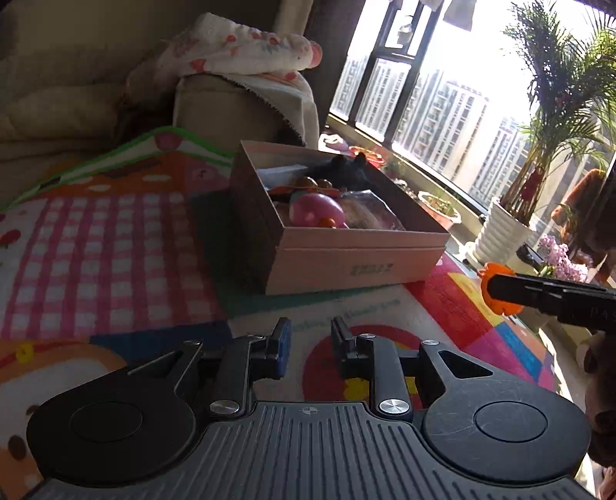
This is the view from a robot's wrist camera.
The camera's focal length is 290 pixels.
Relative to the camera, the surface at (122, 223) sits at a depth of 25 centimeters.
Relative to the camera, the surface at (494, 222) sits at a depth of 140 centimeters.
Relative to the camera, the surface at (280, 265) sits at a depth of 22 centimeters.
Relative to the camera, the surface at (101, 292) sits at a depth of 18 centimeters.
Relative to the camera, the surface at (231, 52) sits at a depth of 42 centimeters.
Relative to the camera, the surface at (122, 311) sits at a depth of 18 centimeters.
